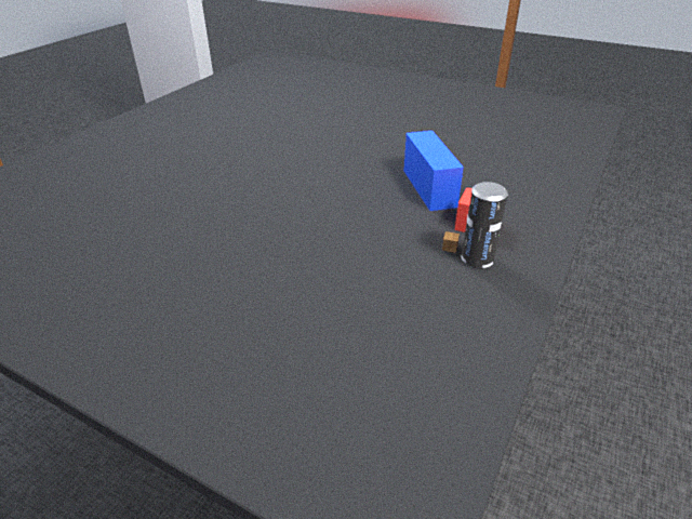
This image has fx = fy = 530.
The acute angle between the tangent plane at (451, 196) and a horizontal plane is 90 deg.
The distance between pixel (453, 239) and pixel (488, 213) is 0.105 meters.
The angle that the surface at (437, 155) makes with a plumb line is 90 deg.
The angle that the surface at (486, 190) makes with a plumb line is 88 deg.
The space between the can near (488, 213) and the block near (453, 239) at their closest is 0.012 meters.
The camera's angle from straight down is 53 deg.
